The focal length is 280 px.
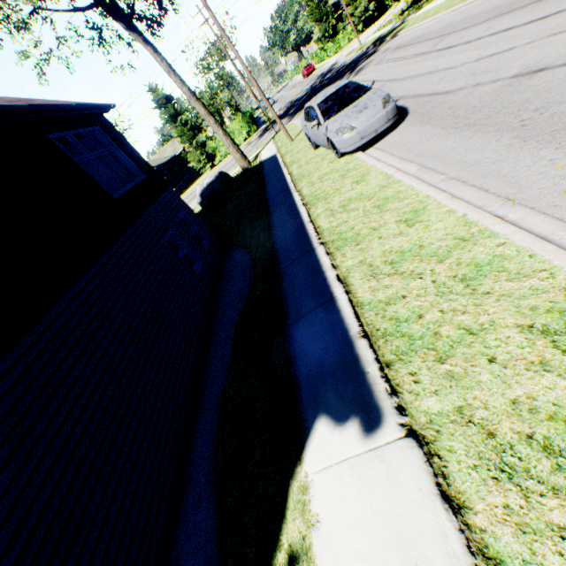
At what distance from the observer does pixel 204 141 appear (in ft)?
114

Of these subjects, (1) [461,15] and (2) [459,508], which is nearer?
(2) [459,508]

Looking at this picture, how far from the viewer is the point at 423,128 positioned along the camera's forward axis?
6961 mm

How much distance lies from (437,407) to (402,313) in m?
1.18

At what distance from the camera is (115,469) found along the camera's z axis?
4441 millimetres

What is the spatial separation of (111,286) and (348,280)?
525cm

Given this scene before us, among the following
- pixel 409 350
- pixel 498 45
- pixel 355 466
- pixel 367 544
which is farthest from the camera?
pixel 498 45

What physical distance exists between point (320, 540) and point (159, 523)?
3583 mm

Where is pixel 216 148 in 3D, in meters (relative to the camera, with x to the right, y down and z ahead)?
(-8.32, -16.80, 35.25)

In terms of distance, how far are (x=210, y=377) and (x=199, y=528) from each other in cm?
303

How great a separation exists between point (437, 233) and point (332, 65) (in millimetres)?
40086

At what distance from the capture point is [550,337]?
238 centimetres

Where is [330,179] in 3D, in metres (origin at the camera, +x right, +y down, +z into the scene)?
(1.35, -2.94, 8.08)

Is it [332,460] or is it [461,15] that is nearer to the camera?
[332,460]

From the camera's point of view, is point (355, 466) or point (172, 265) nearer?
point (355, 466)

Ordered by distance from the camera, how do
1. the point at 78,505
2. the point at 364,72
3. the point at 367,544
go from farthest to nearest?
the point at 364,72 → the point at 78,505 → the point at 367,544

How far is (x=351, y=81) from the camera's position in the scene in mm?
8859

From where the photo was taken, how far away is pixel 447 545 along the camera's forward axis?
1.94 meters

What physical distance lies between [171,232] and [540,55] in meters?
10.5

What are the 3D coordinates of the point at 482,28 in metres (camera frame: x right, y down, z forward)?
(6.67, -8.51, 9.47)

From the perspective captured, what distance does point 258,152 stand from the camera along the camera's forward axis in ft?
69.1

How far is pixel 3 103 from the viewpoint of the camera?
23.8 ft

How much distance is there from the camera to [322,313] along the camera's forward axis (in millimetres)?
4352
